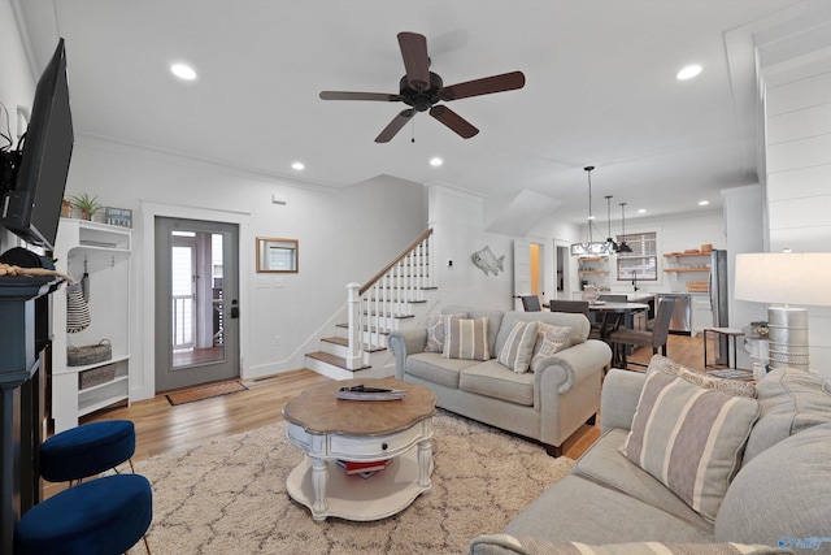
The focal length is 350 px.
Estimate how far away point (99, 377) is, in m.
3.174
